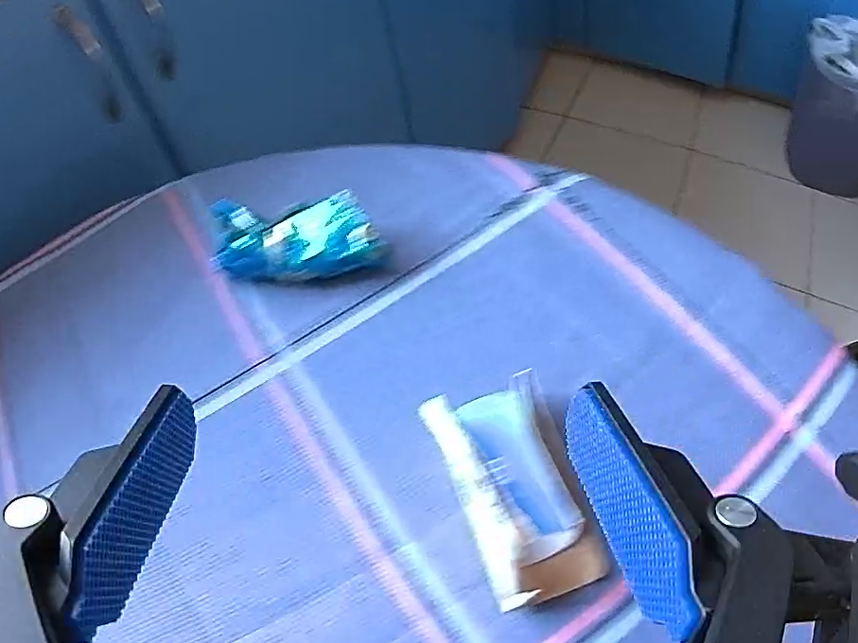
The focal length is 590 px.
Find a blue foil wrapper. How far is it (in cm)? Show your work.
Location: (325, 237)
Opposite edges: (296, 207), (302, 281)
Apparent span = √((302 − 296)² + (281 − 207)²) = 74 px
Real span ≈ 3.6 cm
Depth = focal length × real span / apparent span = 590 × 3.6 / 74 = 28.7 cm
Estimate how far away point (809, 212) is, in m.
0.968
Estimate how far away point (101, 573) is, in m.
0.067
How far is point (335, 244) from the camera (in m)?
0.268
